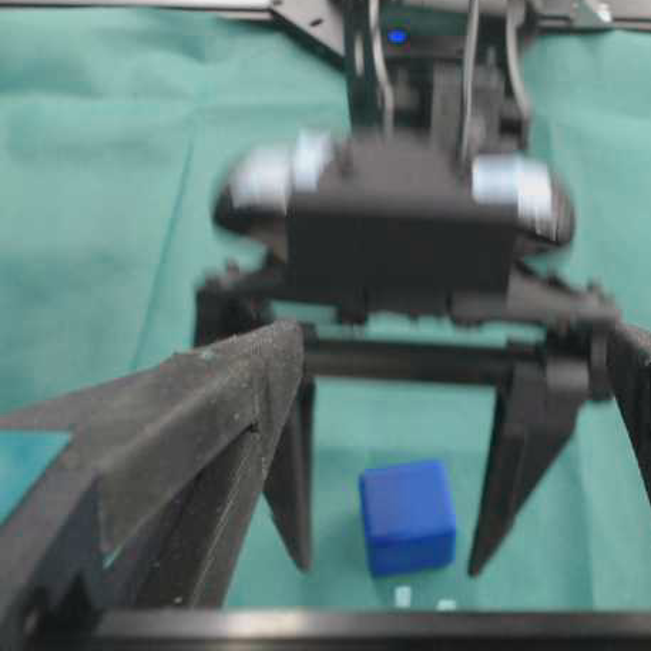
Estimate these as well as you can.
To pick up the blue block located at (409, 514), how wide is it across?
Maybe 0.038 m.

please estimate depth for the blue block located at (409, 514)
0.390 m from the camera.

